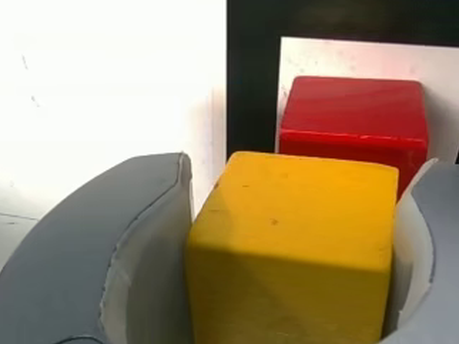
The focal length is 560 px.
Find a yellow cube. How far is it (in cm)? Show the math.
Position in the image: (290, 241)
Edges: (186, 259), (388, 275)
Size in pixels = √((388 - 186)² + (275 - 259)²) = 203 px
Real size ≈ 3.8 cm
Distance from the camera = focal length × real size / size in pixels = 560 × 3.8 / 203 = 10.5 cm
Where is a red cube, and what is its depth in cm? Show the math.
Position in the image: (365, 120)
Edges: (288, 101), (427, 143)
Size in pixels = √((427 - 288)² + (143 - 101)²) = 145 px
Real size ≈ 4.3 cm
Distance from the camera = focal length × real size / size in pixels = 560 × 4.3 / 145 = 16.6 cm
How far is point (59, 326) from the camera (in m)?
0.078
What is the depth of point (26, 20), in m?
0.200
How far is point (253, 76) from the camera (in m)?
0.189
